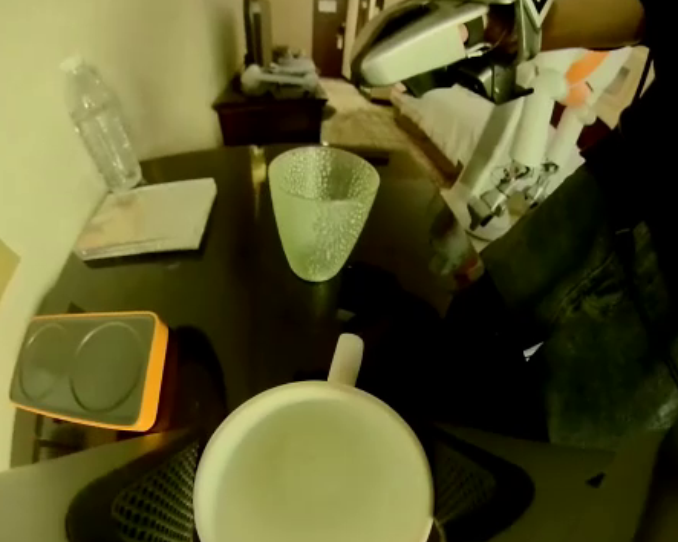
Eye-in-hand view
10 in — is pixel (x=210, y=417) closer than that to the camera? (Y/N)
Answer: Y
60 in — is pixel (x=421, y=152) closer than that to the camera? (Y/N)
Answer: N
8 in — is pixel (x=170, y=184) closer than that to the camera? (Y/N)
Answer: N
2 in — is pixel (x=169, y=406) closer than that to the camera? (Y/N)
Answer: N
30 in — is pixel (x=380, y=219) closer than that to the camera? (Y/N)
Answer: Y
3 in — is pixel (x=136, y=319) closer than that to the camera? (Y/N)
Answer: N
